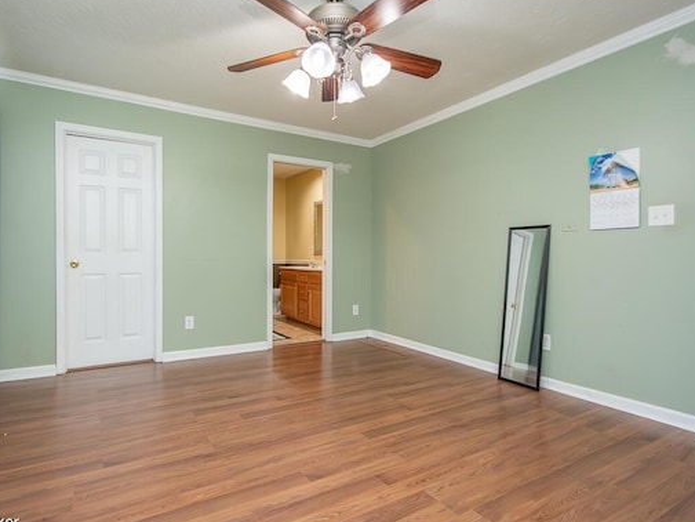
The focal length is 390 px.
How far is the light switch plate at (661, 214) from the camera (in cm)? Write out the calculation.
Edge pixels: (647, 215), (675, 215)
Physical span ≈ 17.2 cm
Span in the image = 675 - 647 = 28 px
Distance = focal length · physical span / span in the image = 390 · 17.2 / 28 = 239.6 cm
